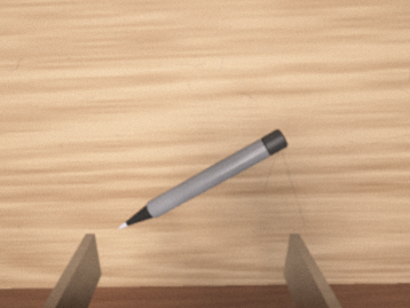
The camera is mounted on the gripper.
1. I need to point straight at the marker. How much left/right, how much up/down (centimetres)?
right: 1.1 cm / up: 0.4 cm
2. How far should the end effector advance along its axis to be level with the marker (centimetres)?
6.6 cm
